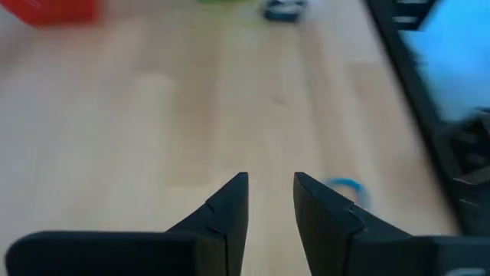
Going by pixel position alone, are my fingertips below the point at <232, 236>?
no

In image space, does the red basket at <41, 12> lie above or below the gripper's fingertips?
above

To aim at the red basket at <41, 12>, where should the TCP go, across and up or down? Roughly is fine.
26 cm to the left, 10 cm up

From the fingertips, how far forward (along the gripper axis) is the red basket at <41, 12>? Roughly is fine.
24 cm

